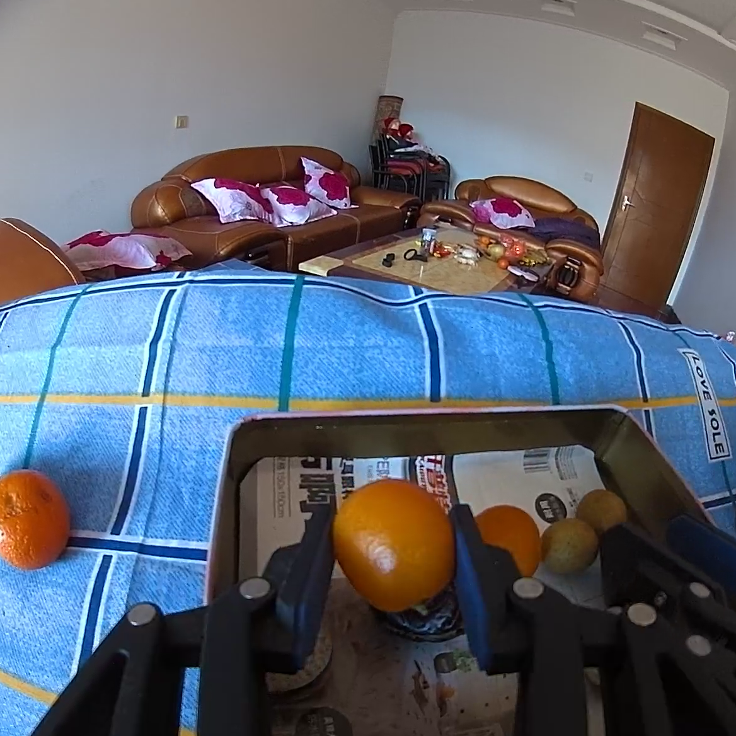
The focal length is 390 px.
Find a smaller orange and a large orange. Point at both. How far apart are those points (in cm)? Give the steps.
Smaller orange: at (505, 526), depth ≈ 14.0 cm
Large orange: at (394, 540), depth ≈ 9.4 cm
Gap in the image plane ≈ 4.4 cm
Depth gap = 14.0 - 9.4 = 4.6 cm
Distance = √(gap in the image plane² + depth gap²) = √(4.4² + 4.6²) = 6.4 cm
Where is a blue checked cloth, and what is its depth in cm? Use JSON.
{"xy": [117, 387], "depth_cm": 17.4}
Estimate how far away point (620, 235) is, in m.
3.098
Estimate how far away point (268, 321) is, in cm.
20.1
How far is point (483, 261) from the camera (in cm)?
160.9
